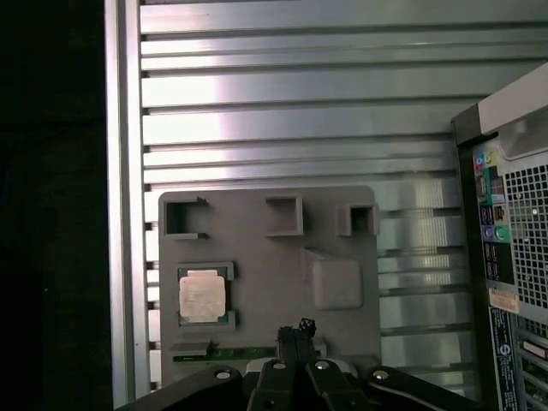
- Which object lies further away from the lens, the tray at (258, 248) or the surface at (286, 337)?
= tray at (258, 248)
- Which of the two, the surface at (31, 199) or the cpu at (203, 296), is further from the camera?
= surface at (31, 199)
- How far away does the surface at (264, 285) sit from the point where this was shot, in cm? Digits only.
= 33.7
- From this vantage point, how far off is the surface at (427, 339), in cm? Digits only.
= 34.5
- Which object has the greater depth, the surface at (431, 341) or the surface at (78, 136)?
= surface at (78, 136)
